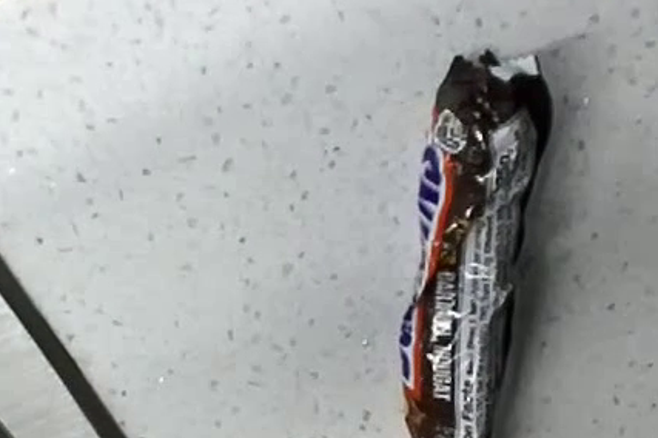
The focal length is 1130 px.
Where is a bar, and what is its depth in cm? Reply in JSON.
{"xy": [470, 281], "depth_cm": 32.4}
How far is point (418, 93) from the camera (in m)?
0.326
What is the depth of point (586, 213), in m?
0.337
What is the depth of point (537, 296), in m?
0.348
